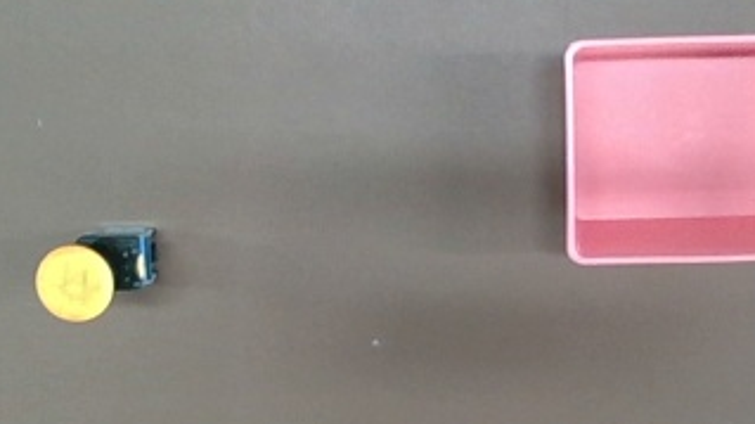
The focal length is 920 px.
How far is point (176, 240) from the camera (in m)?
0.531
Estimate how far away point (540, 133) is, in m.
0.512
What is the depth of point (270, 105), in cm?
51.6
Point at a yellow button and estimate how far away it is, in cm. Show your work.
Pixel: (76, 283)
Edge pixels: (36, 283), (112, 283)
Size in the image = 112 - 36 = 76 px
Real size ≈ 3.8 cm
Distance = focal length * real size / size in the image = 920 * 3.8 / 76 = 46.0 cm
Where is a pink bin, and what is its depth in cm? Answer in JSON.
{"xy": [718, 148], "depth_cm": 50.9}
